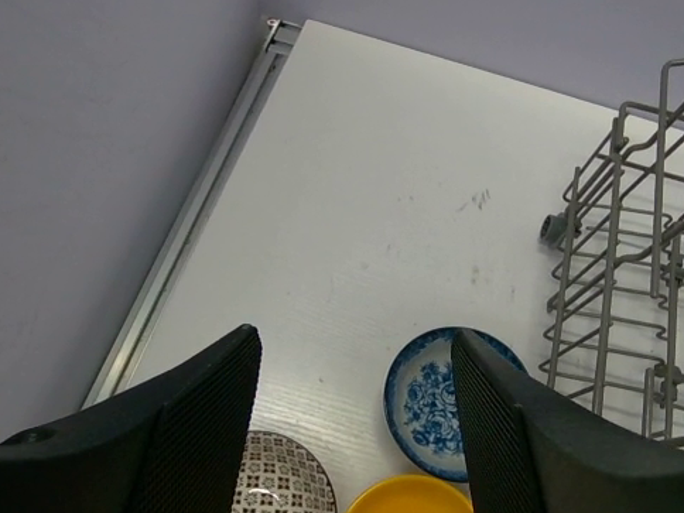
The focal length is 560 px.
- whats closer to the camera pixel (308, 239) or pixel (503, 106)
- pixel (308, 239)
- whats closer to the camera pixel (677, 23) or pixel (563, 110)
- pixel (677, 23)
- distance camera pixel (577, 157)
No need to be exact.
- about 0.59 metres
